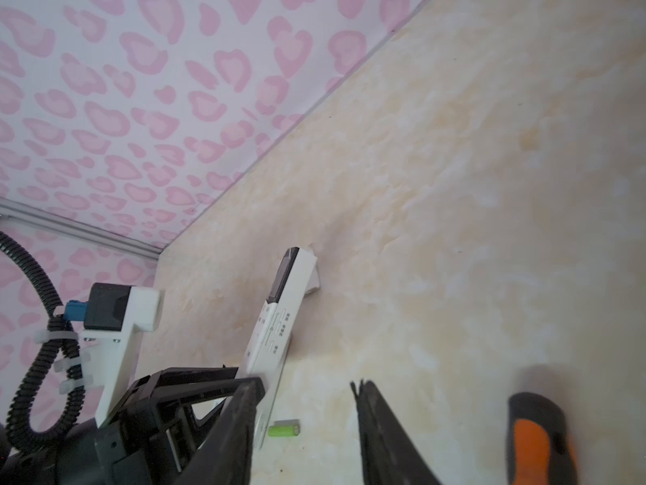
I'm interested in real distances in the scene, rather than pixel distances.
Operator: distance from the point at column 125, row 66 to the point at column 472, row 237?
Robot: About 54.0 cm
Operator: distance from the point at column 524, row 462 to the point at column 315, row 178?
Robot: About 34.3 cm
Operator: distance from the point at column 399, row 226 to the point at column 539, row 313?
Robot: About 12.9 cm
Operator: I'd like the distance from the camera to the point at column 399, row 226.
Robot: About 28.8 cm
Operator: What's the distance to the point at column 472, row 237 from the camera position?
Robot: About 23.9 cm
